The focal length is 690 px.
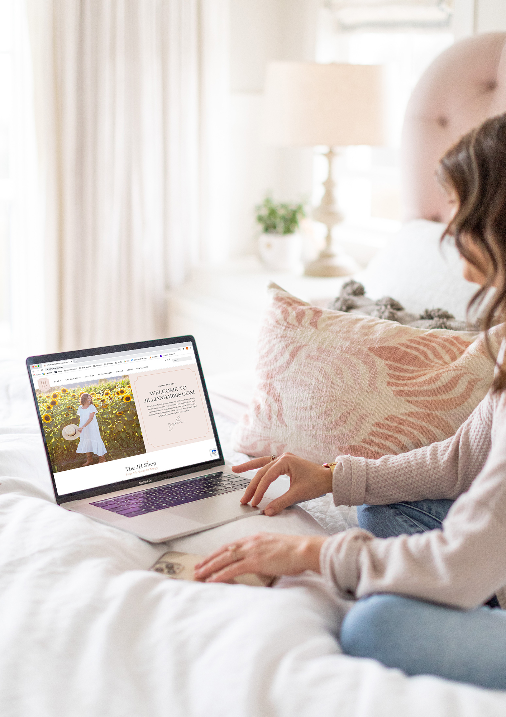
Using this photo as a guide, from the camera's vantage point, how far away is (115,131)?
2729 mm

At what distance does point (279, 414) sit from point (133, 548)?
41cm

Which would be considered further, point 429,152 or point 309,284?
point 309,284

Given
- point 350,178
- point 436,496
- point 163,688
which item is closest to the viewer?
point 163,688

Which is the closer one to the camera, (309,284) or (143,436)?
(143,436)

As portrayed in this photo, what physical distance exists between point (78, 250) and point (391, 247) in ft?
4.82

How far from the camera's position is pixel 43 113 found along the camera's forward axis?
2611 millimetres

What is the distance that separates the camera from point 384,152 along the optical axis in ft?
9.41

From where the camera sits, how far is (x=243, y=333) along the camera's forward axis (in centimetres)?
254

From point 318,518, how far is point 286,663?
0.50 metres

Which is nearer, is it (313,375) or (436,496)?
(436,496)

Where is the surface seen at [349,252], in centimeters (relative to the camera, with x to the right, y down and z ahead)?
(42, -46, 299)

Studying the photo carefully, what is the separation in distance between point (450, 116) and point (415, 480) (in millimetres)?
1259

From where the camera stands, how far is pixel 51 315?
2.80m

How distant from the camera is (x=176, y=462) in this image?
1161 mm

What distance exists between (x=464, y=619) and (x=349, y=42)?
2702 mm

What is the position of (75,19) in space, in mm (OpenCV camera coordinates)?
(-659, -1255, 2562)

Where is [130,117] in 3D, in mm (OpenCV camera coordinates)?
(-487, -962, 2764)

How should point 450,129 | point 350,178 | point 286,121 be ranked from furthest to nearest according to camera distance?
1. point 350,178
2. point 286,121
3. point 450,129

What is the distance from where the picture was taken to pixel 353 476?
1028 mm

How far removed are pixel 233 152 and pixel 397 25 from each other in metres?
0.88

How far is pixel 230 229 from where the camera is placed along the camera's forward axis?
10.6 ft

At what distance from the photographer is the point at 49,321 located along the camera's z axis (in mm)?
2811
